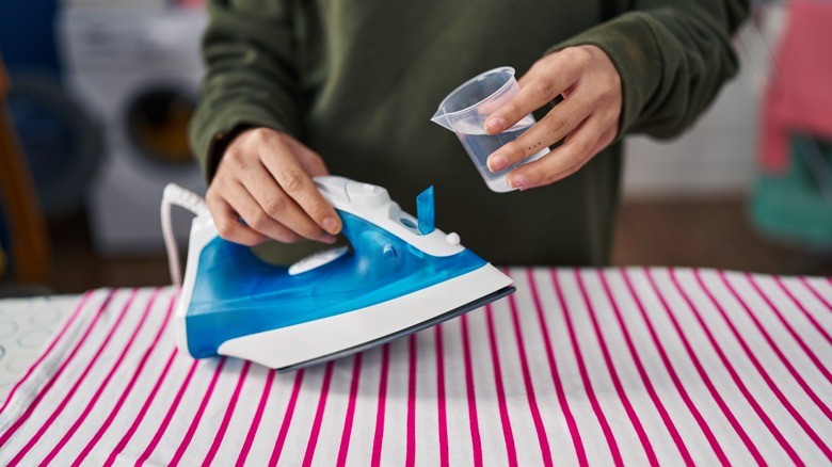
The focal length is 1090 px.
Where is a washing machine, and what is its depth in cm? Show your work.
Pixel: (134, 113)
Endpoints: (132, 6), (139, 254)
Span in the image = sqrt((139 - 132)^2 + (254 - 6)^2) = 248 px
Physical span ≈ 83.0 cm
Distance = focal length * physical span / span in the image = 1090 * 83.0 / 248 = 364.8 cm
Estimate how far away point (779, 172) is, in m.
3.318
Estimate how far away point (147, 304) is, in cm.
167.8
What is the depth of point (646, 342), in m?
1.539
